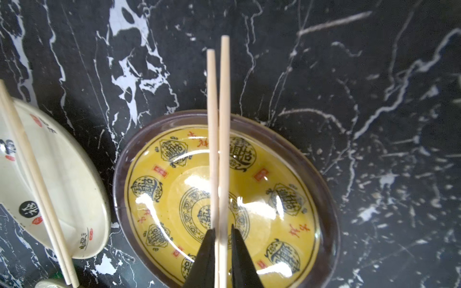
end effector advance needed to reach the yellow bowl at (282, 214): 1.2 centimetres.
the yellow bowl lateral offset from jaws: 3.7 centimetres right.
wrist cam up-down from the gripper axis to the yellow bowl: 0.6 centimetres up.
